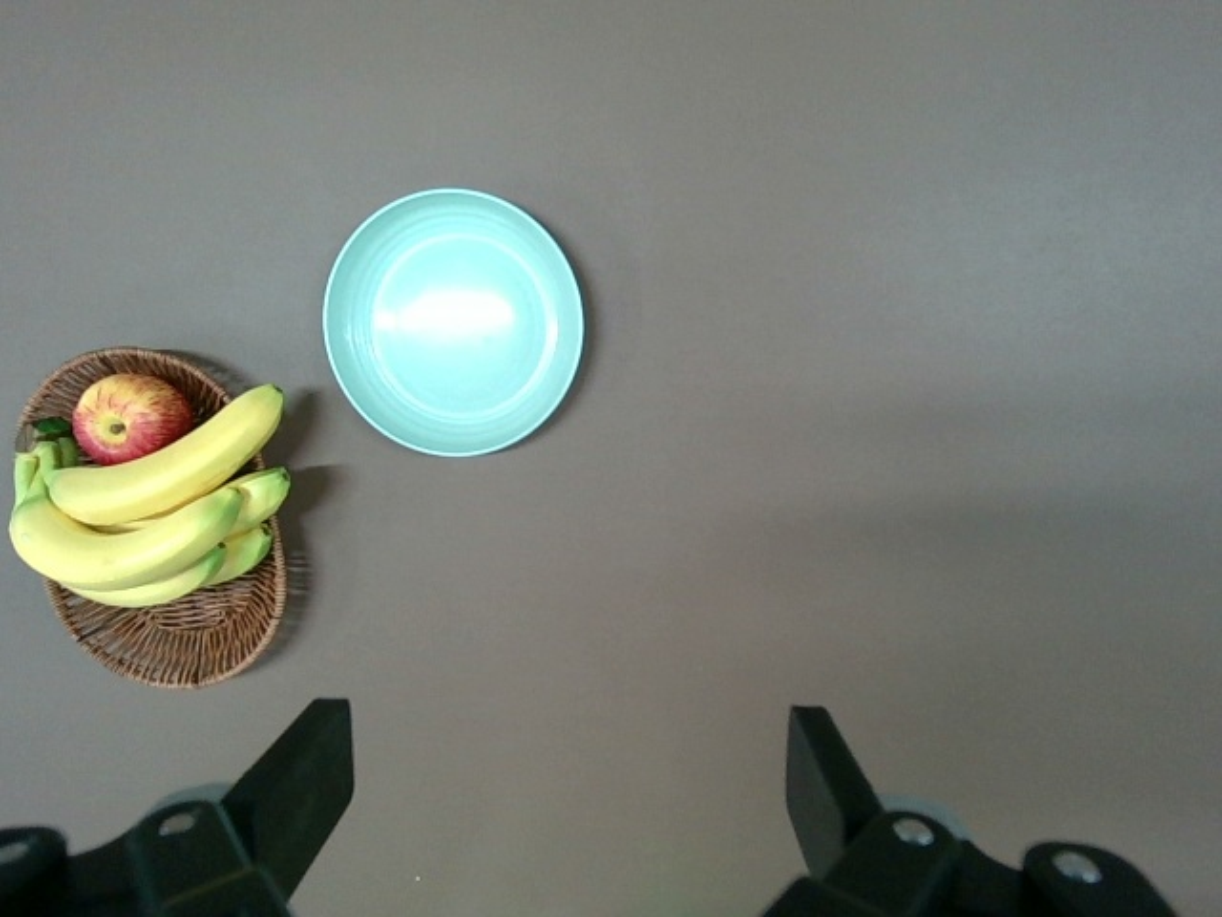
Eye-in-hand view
The plate at <451, 310> — how wide is it in reality?
Approx. 0.197 m.
What's the as-the-crow-flies distance from the plate at <451, 310> to the brown wicker basket at <193, 640>?
Approx. 0.358 m.
